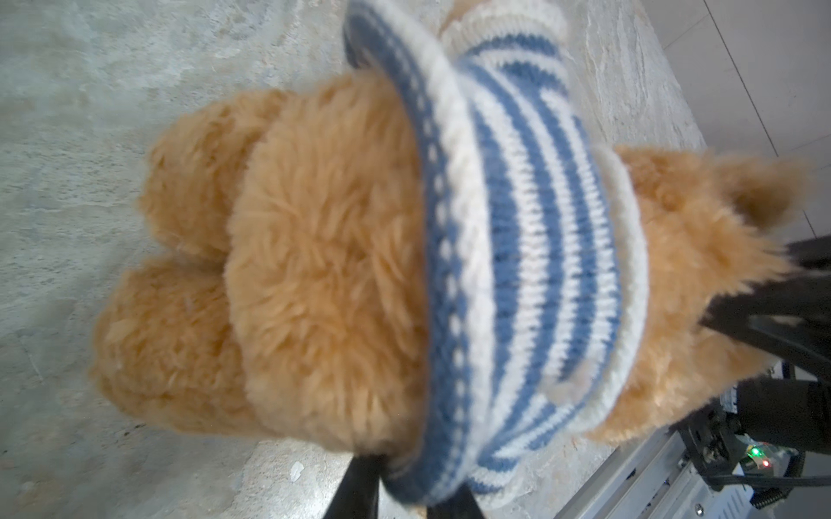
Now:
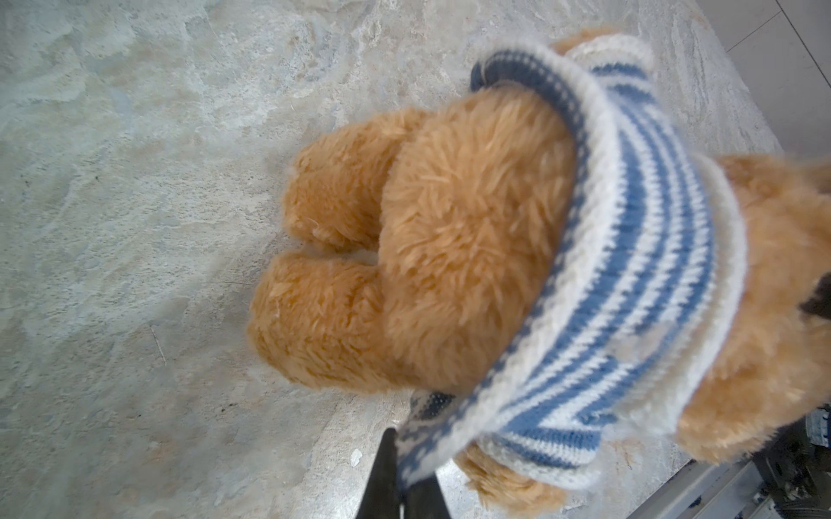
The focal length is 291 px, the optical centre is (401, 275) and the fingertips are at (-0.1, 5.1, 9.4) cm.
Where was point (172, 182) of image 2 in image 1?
[47, 153]
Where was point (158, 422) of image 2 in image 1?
[33, 457]
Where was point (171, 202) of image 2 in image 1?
[46, 178]
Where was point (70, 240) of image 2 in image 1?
out of view
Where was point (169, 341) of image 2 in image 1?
[47, 355]
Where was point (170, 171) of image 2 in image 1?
[44, 139]
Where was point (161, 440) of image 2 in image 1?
[39, 478]
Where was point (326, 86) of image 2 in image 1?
[256, 47]
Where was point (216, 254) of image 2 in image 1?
[113, 245]
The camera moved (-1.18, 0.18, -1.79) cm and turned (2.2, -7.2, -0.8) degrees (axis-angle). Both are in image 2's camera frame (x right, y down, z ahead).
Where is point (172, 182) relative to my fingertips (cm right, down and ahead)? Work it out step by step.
Match in image 1: (47, 153)
Lens distortion: small
Corrected for the turn = (47, 153) rotated by (-2.2, 7.2, 0.8) degrees = (131, 176)
Parallax in x = 131 - 172 = -41 px
Pixels from centre = 131 - 401 = -270 px
Depth = (focal length × move right - pixels from centre × move ahead) / parallax = (291 × (-1.18) - (-270) × (-1.79)) / (-41) = (-343.38 - 483.3) / (-41) = -826.68 / (-41) = 20.2 cm
Right of the camera ≈ -16.0 cm
Down from the camera ≈ -6.1 cm
Offset = (right, down, depth) - fingertips = (-16.0, -6.1, 20.2) - (-0.1, 5.1, 9.4) = (-15.9, -11.2, 10.8) cm
Between the fingers? no
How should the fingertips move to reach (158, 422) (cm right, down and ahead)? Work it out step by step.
Match in image 1: (33, 457)
Lens distortion: small
Corrected for the turn = (33, 457) rotated by (-2.2, 7.2, 0.8) degrees = (107, 443)
Parallax in x = 107 - 158 = -51 px
Pixels from centre = 107 - 401 = -294 px
Depth = (focal length × move right - pixels from centre × move ahead) / parallax = (291 × (-1.18) - (-294) × (-1.79)) / (-51) = (-343.38 - 526.26) / (-51) = -869.64 / (-51) = 17.1 cm
Right of the camera ≈ -14.4 cm
Down from the camera ≈ 8.0 cm
Offset = (right, down, depth) - fingertips = (-14.4, 8.0, 17.1) - (-0.1, 5.1, 9.4) = (-14.3, 2.9, 7.7) cm
Between the fingers? no
